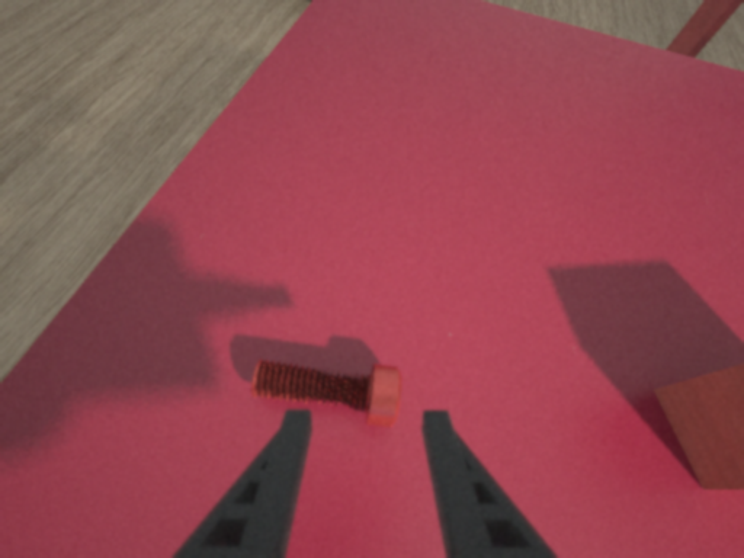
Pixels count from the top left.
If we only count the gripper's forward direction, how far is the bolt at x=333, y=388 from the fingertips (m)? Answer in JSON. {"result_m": 0.045}
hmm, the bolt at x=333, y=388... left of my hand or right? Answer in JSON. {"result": "left"}
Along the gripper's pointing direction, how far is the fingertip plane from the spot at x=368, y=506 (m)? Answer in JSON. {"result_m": 0.027}
